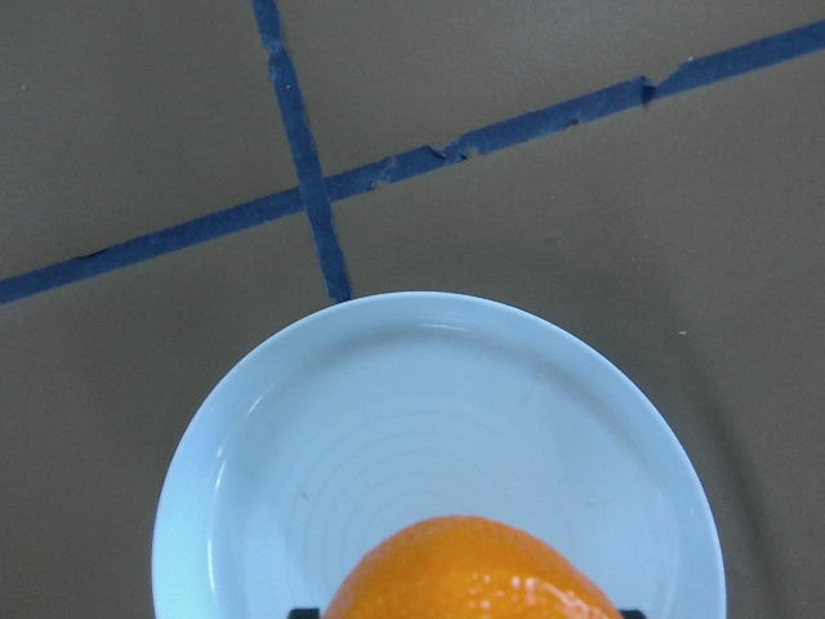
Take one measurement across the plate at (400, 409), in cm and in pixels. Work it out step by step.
Actual size: about 17.5 cm
Edge pixels: (174, 455), (686, 455)
Apparent size = 686 - 174 = 512 px
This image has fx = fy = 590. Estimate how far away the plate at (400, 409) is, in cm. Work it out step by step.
Depth = focal length * actual size / apparent size = 590 * 17.5 / 512 = 20.2 cm
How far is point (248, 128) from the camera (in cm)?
23.6
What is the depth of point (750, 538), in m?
0.198
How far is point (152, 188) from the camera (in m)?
0.242
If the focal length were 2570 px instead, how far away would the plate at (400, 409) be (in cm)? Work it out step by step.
Depth = focal length * actual size / apparent size = 2570 * 17.5 / 512 = 87.8 cm
